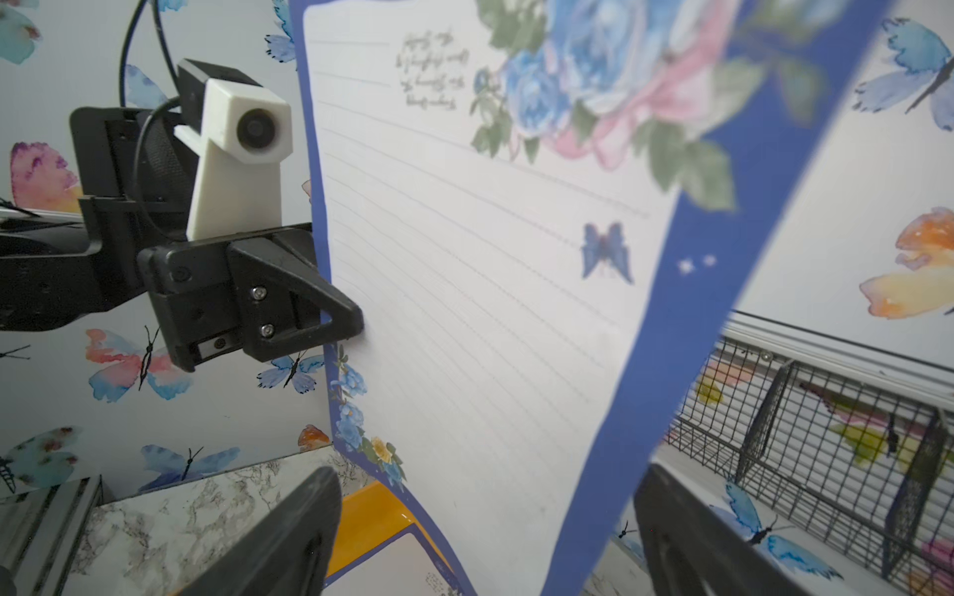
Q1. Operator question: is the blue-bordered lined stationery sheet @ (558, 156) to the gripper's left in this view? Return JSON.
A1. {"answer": false}

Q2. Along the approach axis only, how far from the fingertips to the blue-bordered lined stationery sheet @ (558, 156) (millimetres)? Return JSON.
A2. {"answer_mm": 20}

